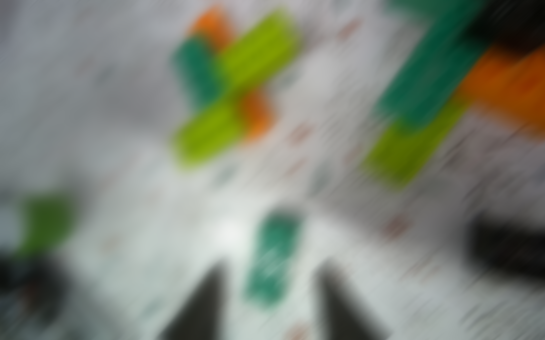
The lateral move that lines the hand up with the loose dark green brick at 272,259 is 0.1 centimetres right.
